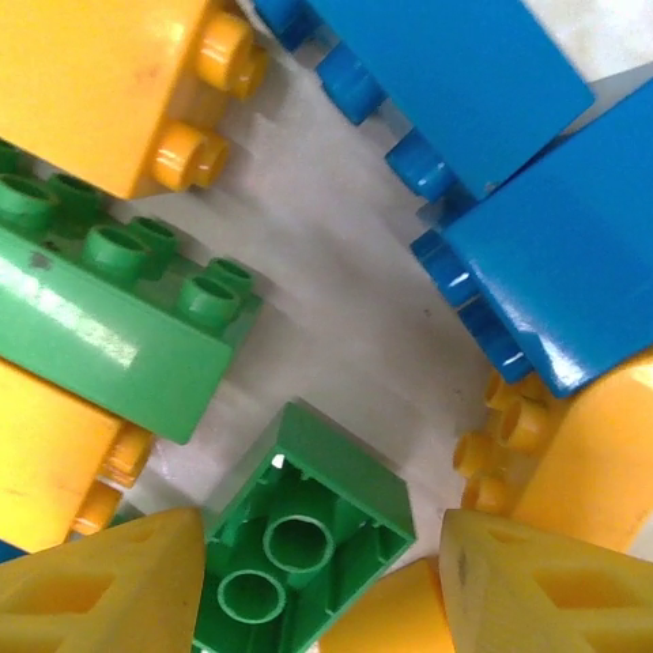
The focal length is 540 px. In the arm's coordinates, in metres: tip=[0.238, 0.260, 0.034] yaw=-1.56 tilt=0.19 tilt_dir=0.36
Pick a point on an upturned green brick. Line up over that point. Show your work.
Upturned green brick: pixel (301, 538)
Spot straight below the gripper: (326, 520)
Offset right in the image ≈ -0.005 m
Offset up in the image ≈ -0.008 m
Image right, in the arm's axes = (cos(yaw), sin(yaw)) = (cos(-1.56), sin(-1.56)) = (0.011, -1.000)
Image up, in the arm's axes = (-sin(yaw), cos(yaw)) = (1.000, 0.011)
Move = offset right × image right + offset up × image up = -0.005 × (0.011, -1.000) + (-0.008) × (1.000, 0.011) = (-0.008, 0.005) m
Goal = tip + move = (0.238, 0.260) + (-0.008, 0.005) = (0.230, 0.265) m
Distance to move = √((-0.008)² + 0.005²) = 0.009 m
Lined up to begin with (within 0.02 m)? 0.009 < 0.02, so yes
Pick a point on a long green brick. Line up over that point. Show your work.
Long green brick: pixel (49, 299)
Spot straight below the gripper: (326, 520)
Offset right in the image ≈ -0.041 m
Offset up in the image ≈ 0.042 m
Image right, in the arm's axes = (cos(yaw), sin(yaw)) = (cos(-1.56), sin(-1.56)) = (0.011, -1.000)
Image up, in the arm's axes = (-sin(yaw), cos(yaw)) = (1.000, 0.011)
Move = offset right × image right + offset up × image up = -0.041 × (0.011, -1.000) + 0.042 × (1.000, 0.011) = (0.042, 0.041) m
Goal = tip + move = (0.238, 0.260) + (0.042, 0.041) = (0.280, 0.301) m
Distance to move = √(0.042² + 0.041²) = 0.059 m
Lined up to begin with (within 0.02 m)? 0.059 ≥ 0.02, so no
